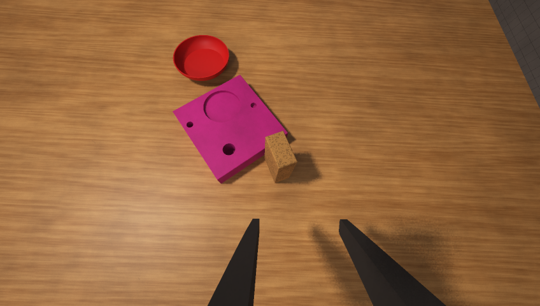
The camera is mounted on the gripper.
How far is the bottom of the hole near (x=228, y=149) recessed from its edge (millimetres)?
20 millimetres.
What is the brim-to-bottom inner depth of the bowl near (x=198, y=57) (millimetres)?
17 millimetres.
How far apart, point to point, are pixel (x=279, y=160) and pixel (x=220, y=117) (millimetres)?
127 millimetres.
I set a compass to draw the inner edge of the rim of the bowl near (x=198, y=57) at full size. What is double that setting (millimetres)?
85 millimetres.
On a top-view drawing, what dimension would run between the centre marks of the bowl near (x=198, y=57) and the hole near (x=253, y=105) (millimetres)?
127 millimetres.
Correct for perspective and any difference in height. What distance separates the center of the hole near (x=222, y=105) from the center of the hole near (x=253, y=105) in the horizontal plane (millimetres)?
45 millimetres.
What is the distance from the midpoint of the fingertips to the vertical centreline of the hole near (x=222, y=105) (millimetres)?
186 millimetres.
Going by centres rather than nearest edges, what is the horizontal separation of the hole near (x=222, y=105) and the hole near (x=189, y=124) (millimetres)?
52 millimetres.
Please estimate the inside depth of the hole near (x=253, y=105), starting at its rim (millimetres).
6 millimetres.
